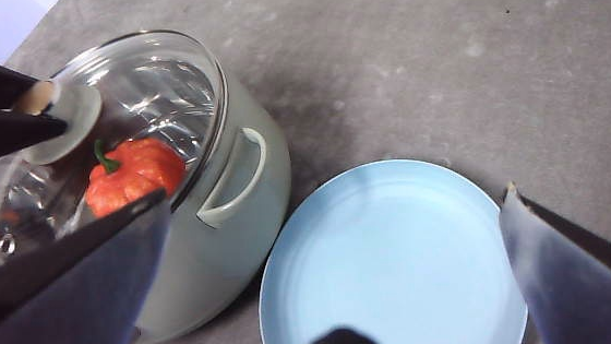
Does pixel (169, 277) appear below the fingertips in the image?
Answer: yes
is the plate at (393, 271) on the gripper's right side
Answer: yes
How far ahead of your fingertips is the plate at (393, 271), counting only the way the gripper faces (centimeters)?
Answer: about 19.6cm
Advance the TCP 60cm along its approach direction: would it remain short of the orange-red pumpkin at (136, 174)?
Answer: no
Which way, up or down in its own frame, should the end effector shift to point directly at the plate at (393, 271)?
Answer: down
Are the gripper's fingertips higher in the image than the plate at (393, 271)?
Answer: yes
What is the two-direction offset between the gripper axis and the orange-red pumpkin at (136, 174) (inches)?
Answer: left by 6.4in / down by 4.9in
